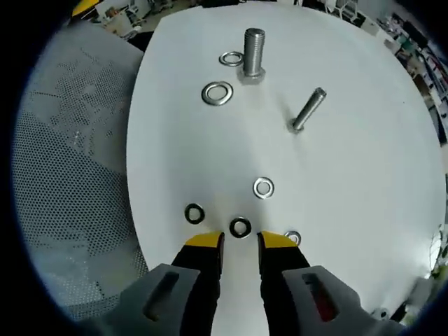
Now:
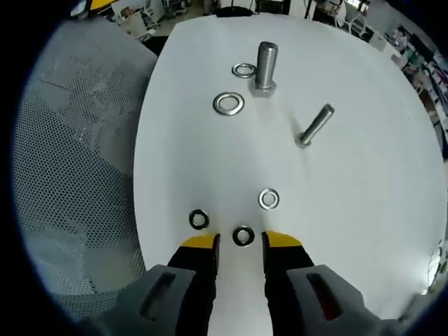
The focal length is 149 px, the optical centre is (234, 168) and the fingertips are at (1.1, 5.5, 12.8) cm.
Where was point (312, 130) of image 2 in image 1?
[304, 115]
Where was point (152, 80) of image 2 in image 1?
[140, 76]
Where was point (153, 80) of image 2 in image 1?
[140, 76]
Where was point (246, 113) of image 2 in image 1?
[236, 102]
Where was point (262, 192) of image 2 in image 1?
[256, 181]
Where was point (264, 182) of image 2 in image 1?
[257, 171]
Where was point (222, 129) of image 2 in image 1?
[212, 119]
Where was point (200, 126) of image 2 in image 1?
[190, 118]
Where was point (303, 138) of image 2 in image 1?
[295, 123]
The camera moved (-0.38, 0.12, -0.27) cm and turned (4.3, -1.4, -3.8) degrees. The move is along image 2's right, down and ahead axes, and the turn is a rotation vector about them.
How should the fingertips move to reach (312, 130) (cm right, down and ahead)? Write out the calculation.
Same point in image 1: (304, 115)
Lens distortion: too large to triangulate
Estimated depth ≈ 11.7 cm
Right of the camera ≈ 7.1 cm
Down from the camera ≈ -3.4 cm
Offset = (right, down, depth) - fingertips = (7.1, -3.4, 11.7) - (1.1, 5.5, 12.8) = (6.0, -8.9, -1.1) cm
Would the fingertips close on that exact spot? no
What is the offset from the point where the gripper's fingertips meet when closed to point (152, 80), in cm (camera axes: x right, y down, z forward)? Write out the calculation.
Same point in image 1: (140, 76)
Lens distortion: too large to triangulate
Estimated depth ≈ 18.9 cm
Right of the camera ≈ -13.6 cm
Down from the camera ≈ -14.7 cm
Offset = (right, down, depth) - fingertips = (-13.6, -14.7, 18.9) - (1.1, 5.5, 12.8) = (-14.7, -20.2, 6.1) cm
Would the fingertips close on that exact spot? no
